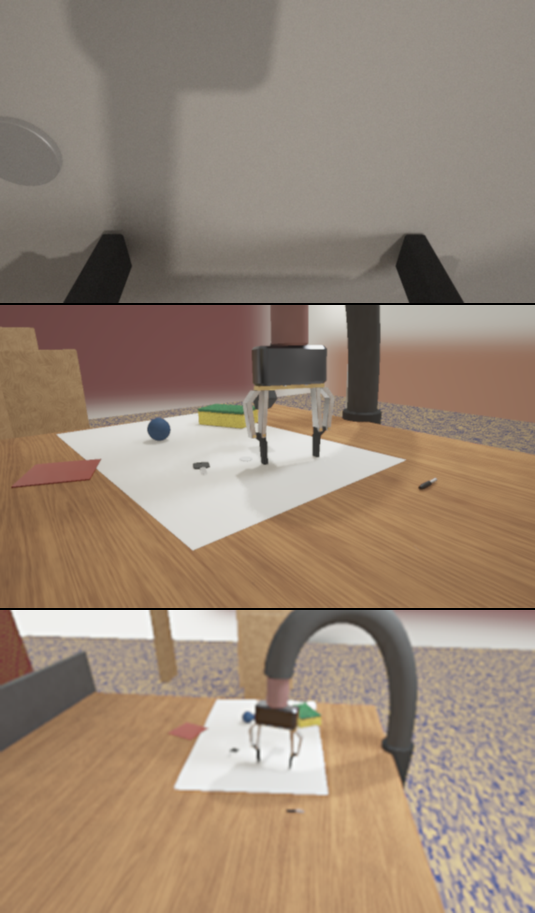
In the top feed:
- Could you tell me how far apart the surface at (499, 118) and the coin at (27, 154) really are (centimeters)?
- About 11.0 cm
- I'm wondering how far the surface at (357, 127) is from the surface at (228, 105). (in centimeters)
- About 3.0 cm
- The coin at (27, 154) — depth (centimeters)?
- About 8.6 cm
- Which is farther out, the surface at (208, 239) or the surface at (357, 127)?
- The surface at (208, 239)
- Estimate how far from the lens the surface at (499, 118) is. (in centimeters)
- About 8.2 cm
